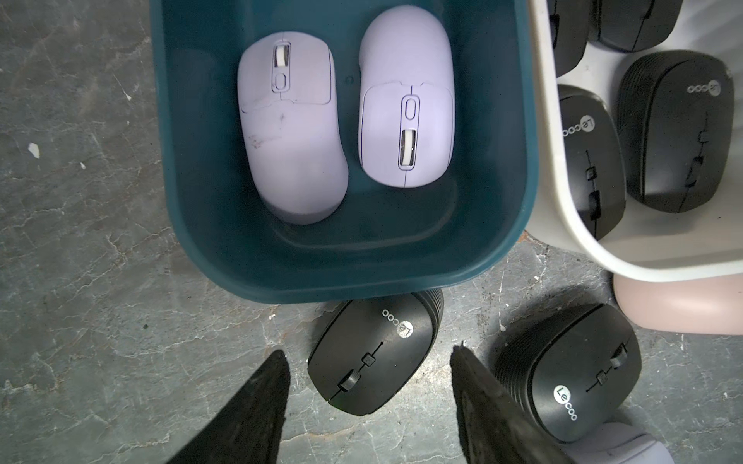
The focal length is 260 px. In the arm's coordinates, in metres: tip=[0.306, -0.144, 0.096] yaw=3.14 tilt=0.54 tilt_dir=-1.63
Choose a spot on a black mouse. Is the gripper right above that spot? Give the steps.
Black mouse: pixel (375, 343)
Going straight down, the gripper lands at: (368, 322)
Error right in the image ≈ 0.004 m
Error up in the image ≈ -0.012 m
Image right, in the arm's axes = (cos(yaw), sin(yaw)) = (cos(3.14), sin(3.14)) = (-1.000, 0.002)
Image up, in the arm's axes = (-sin(yaw), cos(yaw)) = (-0.002, -1.000)
Move = error right * image right + error up * image up = 0.004 * (-1.000, 0.002) + (-0.012) * (-0.002, -1.000) = (-0.004, 0.012) m
New position = tip + move = (0.306, -0.144) + (-0.004, 0.012) = (0.302, -0.132) m
Length of the move = sqrt((-0.004)^2 + 0.012^2) = 0.013 m
Lined up (within 0.02 m)? 0.013 < 0.02, so yes
